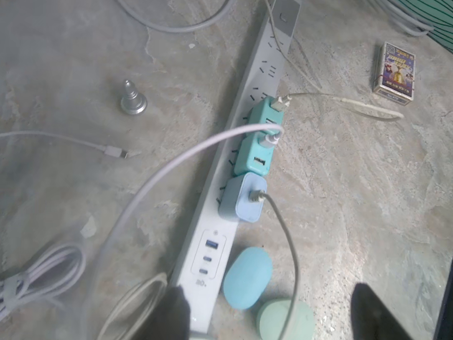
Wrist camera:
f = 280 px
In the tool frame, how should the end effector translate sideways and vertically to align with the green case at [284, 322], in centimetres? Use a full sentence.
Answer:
To line the gripper up with the green case at [284, 322] in its own frame, it should move 1.7 centimetres to the right and 19.7 centimetres down.
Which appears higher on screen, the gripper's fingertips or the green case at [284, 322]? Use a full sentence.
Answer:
In the photo, the gripper's fingertips appear higher than the green case at [284, 322].
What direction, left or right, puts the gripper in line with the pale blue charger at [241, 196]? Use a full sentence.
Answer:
To grasp the pale blue charger at [241, 196], the jaws have to slide left.
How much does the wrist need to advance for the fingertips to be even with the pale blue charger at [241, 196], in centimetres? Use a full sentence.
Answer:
The pale blue charger at [241, 196] lies ahead of the gripper tips, along the gripper axis, by 15.0 centimetres.
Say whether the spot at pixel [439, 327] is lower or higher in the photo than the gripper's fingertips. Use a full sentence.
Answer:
The spot at pixel [439, 327] is lower in the photo.
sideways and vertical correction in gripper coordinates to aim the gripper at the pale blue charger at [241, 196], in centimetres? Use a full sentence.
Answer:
In gripper coordinates, pointing the fingers straight at the pale blue charger at [241, 196] calls for a shift of 2.5 centimetres to the left and 8.1 centimetres down.
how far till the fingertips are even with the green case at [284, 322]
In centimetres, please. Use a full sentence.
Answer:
Along where the gripper points, the separation between its tips and the green case at [284, 322] is 11.1 centimetres.
